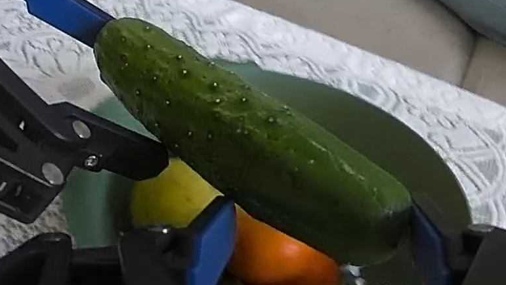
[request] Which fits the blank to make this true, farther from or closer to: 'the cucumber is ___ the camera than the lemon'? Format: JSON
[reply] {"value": "closer to"}
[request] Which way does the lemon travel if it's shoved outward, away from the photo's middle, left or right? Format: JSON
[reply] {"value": "left"}
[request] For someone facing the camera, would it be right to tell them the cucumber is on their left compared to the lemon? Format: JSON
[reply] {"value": "yes"}
